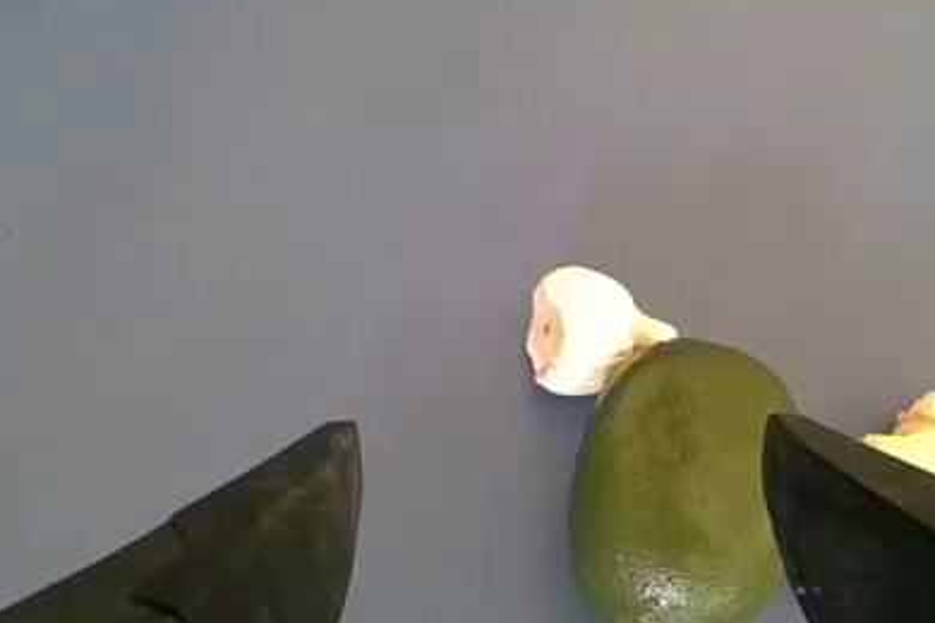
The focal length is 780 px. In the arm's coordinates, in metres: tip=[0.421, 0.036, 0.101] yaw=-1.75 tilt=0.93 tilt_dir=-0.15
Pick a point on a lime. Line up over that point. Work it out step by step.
Lime: pixel (677, 487)
Spot straight below the gripper: (541, 613)
Gap right in the image ≈ 0.026 m
Gap up in the image ≈ 0.014 m
Image right, in the arm's axes = (cos(yaw), sin(yaw)) = (cos(-1.75), sin(-1.75)) = (-0.178, -0.984)
Image up, in the arm's axes = (-sin(yaw), cos(yaw)) = (0.984, -0.178)
Move = gap right × image right + gap up × image up = 0.026 × (-0.178, -0.984) + 0.014 × (0.984, -0.178) = (0.009, -0.028) m
Target = tip + move = (0.421, 0.036) + (0.009, -0.028) = (0.430, 0.008) m
Distance to move = √(0.009² + (-0.028)²) = 0.029 m
Lined up before moving (within 0.02 m)? 0.029 ≥ 0.02, so no
